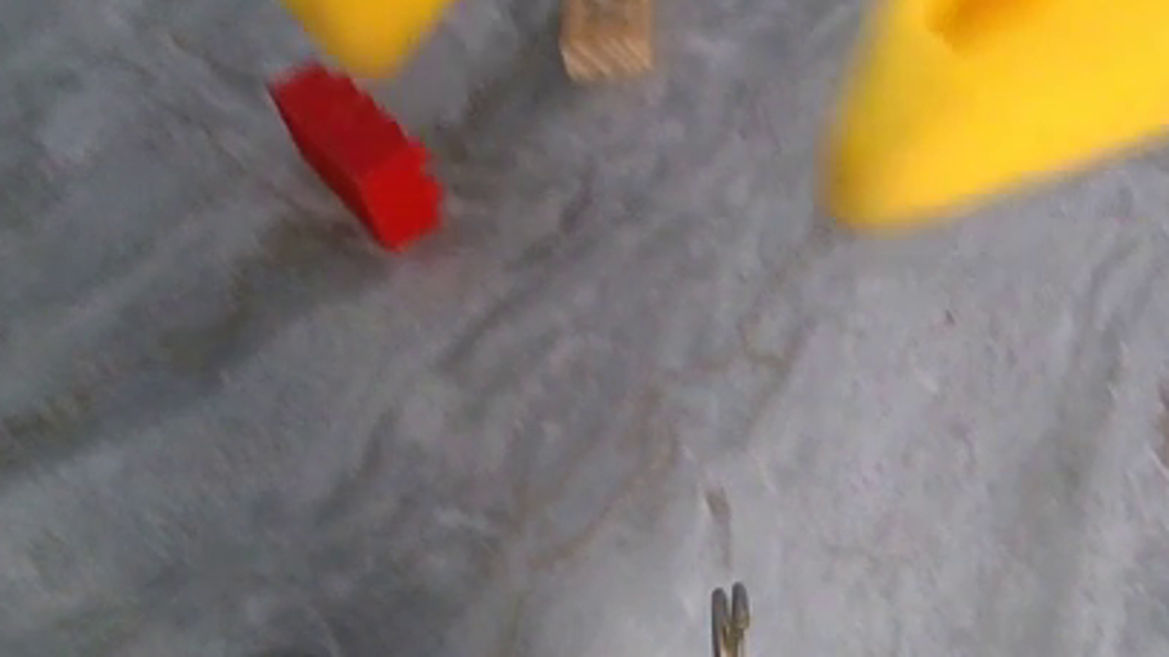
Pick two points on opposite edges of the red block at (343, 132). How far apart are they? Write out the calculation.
Real span ~ 6.7 cm
Opposite edges: (292, 77), (431, 227)
Apparent span = sqrt((431 - 292)**2 + (227 - 77)**2) = 205 px
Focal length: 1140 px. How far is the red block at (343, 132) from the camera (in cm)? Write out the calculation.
Distance from the camera = focal length * real span / apparent span = 1140 * 6.7 / 205 = 37.3 cm
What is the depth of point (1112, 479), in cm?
28.7
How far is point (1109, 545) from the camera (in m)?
0.28
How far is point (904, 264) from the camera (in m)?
0.34
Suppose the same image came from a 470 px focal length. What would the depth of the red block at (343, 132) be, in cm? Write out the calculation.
Distance from the camera = focal length * real span / apparent span = 470 * 6.7 / 205 = 15.4 cm
